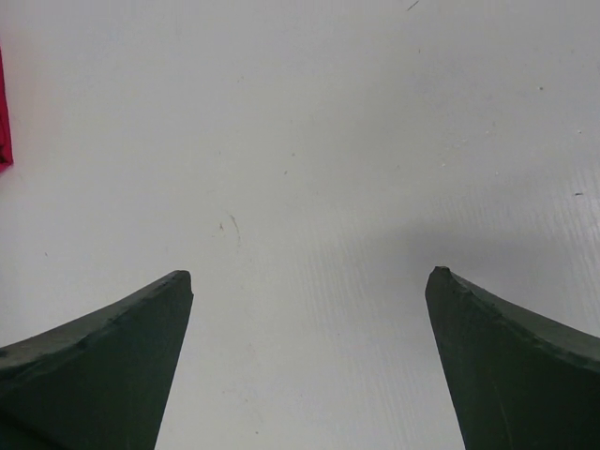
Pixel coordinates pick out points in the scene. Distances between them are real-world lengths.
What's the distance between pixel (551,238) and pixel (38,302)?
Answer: Estimated: 59.3 centimetres.
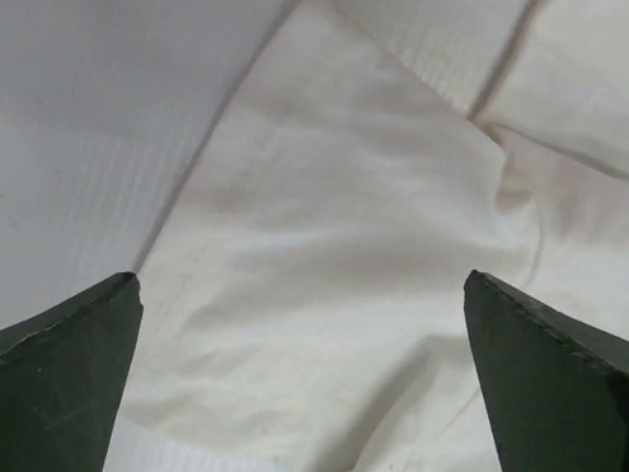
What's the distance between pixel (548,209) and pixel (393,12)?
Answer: Estimated: 9.7 centimetres.
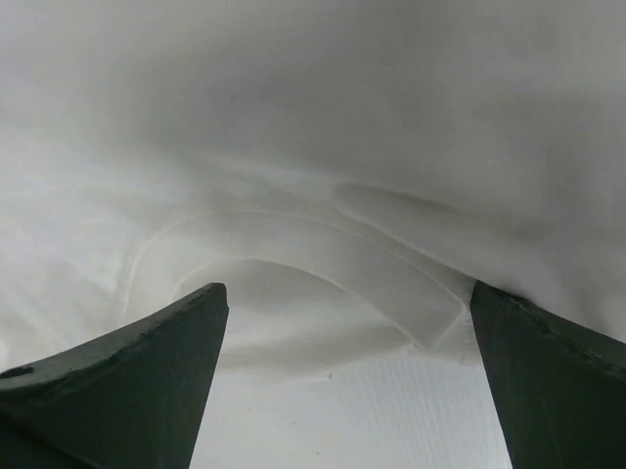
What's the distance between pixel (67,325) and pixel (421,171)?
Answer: Estimated: 22.4 centimetres.
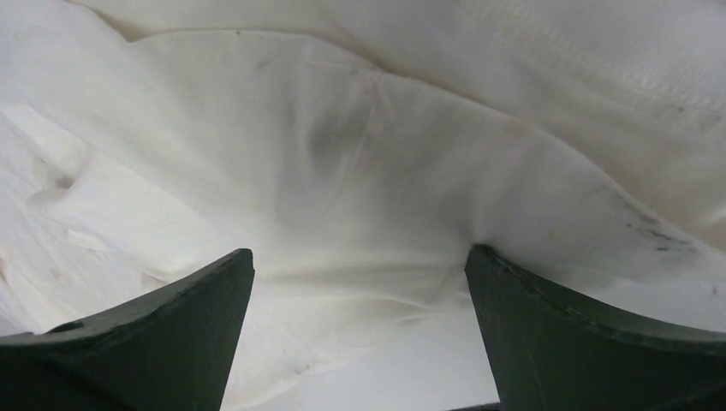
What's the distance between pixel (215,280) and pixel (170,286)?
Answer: Estimated: 1.2 centimetres.
